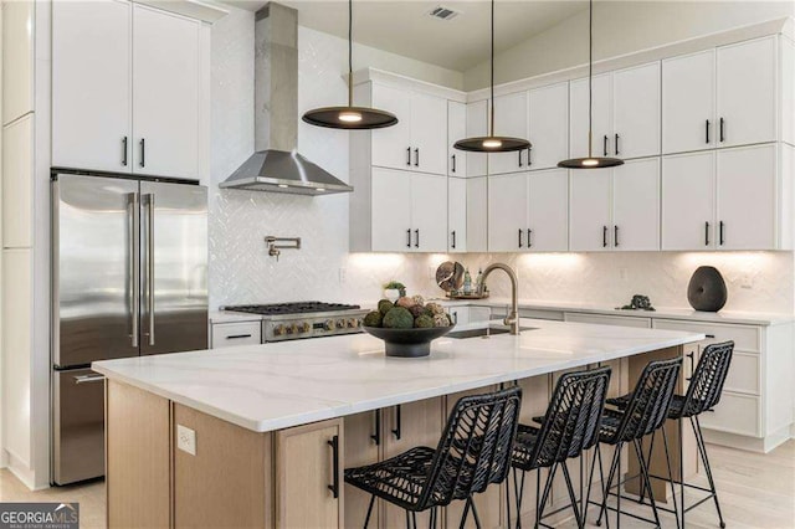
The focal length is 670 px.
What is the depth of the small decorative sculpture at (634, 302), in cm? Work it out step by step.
Opposite edges: (616, 308), (654, 310)
True size ≈ 31.1 cm
Apparent size = sqrt((654 - 616)^2 + (310 - 308)^2) = 38 px
Distance from the camera = focal length * true size / apparent size = 670 * 31.1 / 38 = 548.3 cm
